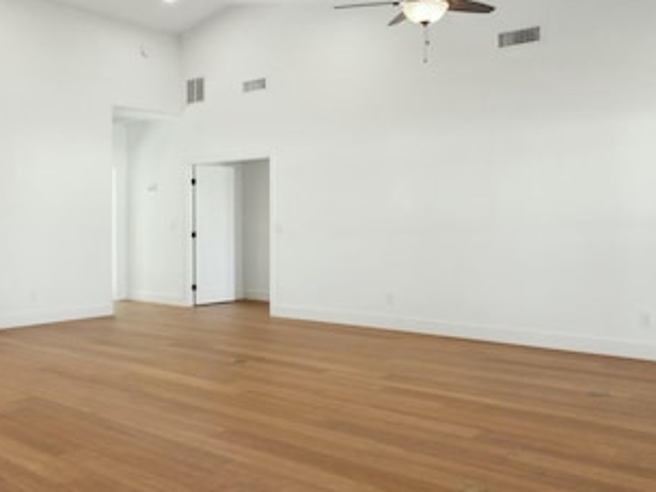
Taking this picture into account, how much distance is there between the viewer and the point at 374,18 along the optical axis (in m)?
8.02

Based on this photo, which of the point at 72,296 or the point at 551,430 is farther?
the point at 72,296

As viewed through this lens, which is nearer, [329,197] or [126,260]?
[329,197]

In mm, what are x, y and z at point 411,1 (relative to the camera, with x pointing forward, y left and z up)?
(5274, -635, 1973)

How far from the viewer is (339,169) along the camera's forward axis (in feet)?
27.5

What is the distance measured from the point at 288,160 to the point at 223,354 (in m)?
3.39

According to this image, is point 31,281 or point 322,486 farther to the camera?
point 31,281

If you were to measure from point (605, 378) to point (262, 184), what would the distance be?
247 inches

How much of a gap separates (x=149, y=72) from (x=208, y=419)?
663cm

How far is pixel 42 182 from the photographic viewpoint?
785 cm

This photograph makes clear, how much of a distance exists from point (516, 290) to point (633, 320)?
109cm

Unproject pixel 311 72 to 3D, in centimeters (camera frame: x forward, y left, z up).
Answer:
(856, 26, 232)

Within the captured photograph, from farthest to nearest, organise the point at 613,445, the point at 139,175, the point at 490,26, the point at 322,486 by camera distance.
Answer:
the point at 139,175 > the point at 490,26 > the point at 613,445 > the point at 322,486

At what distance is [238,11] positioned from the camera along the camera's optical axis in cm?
915

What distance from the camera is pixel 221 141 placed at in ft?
31.0

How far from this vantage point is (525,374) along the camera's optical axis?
588 cm

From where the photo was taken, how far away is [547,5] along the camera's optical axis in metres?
6.98

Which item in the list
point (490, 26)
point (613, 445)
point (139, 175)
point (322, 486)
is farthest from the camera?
point (139, 175)

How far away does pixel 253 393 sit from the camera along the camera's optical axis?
4909 millimetres

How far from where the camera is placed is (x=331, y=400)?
15.9ft

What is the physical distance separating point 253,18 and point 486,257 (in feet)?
15.2

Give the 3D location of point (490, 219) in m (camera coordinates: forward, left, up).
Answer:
(7.41, -1.73, 0.31)

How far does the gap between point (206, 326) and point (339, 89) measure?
3488mm
